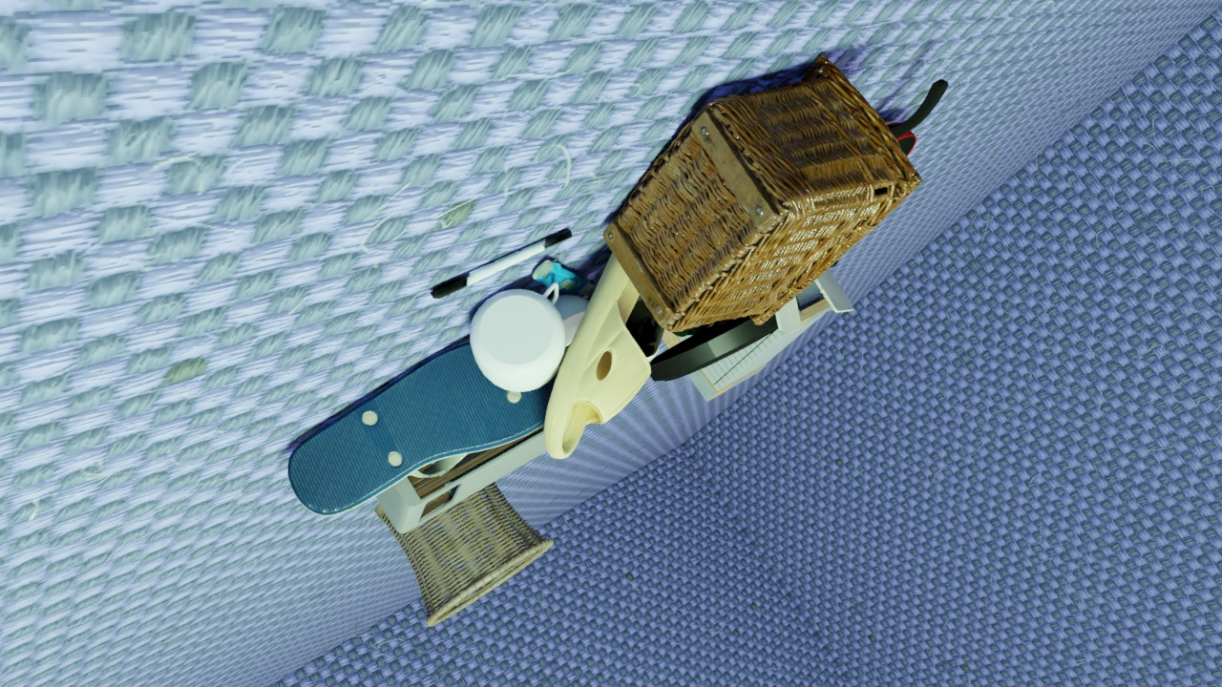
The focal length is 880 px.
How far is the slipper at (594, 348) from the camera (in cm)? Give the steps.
Edge pixels: (631, 282), (553, 458)
True size parallel to the image plane: about 20.3 cm
Apparent size = sqrt((631 - 553)^2 + (458 - 282)^2) = 193 px
Distance from the camera = focal length * true size / apparent size = 880 * 20.3 / 193 = 92.6 cm
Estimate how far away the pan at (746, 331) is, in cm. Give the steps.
Edge pixels: (651, 364), (842, 290)
True size parallel to the image plane: about 28.4 cm
Apparent size = sqrt((842 - 651)^2 + (364 - 290)^2) = 205 px
Distance from the camera = focal length * true size / apparent size = 880 * 28.4 / 205 = 121.9 cm
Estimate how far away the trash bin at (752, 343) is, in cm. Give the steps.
Edge pixels: (656, 381), (839, 285)
True size parallel to the image plane: about 34.0 cm
Apparent size = sqrt((839 - 656)^2 + (381 - 285)^2) = 207 px
Distance from the camera = focal length * true size / apparent size = 880 * 34.0 / 207 = 144.5 cm
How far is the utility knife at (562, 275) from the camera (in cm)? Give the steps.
Edge pixels: (536, 265), (589, 296)
True size parallel to the image plane: about 6.7 cm
Apparent size = sqrt((589 - 536)^2 + (296 - 265)^2) = 61 px
Distance from the camera = focal length * true size / apparent size = 880 * 6.7 / 61 = 96.7 cm
